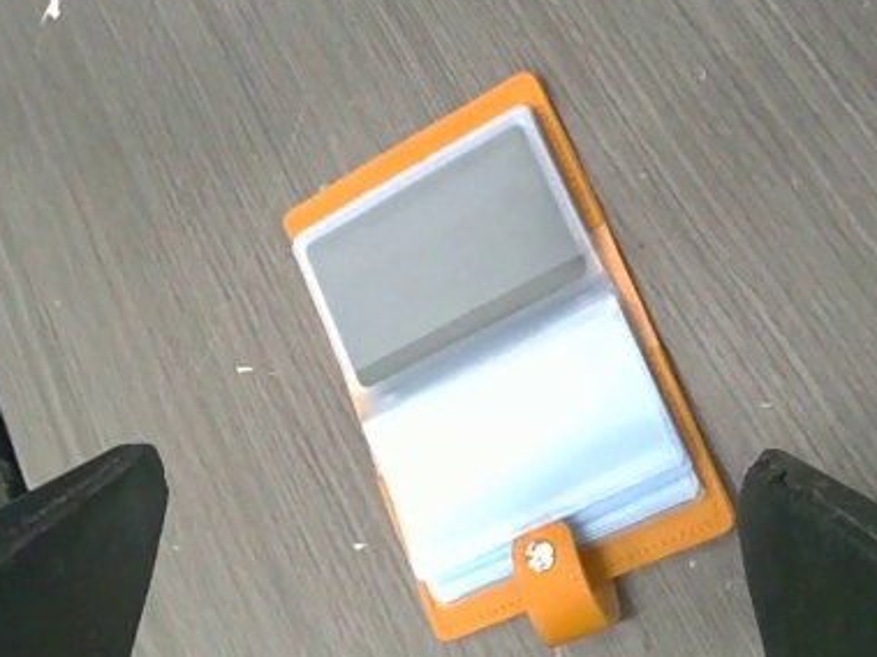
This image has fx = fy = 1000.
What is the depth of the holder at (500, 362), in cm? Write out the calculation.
Physical size ≈ 17.1 cm
Edge pixels: (398, 144), (608, 622)
Apparent size = sqrt((608 - 398)^2 + (622 - 144)^2) = 522 px
Distance from the camera = focal length * physical size / apparent size = 1000 * 17.1 / 522 = 32.8 cm
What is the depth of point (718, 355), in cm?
29.7
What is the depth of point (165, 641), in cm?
37.1
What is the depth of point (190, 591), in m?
0.367
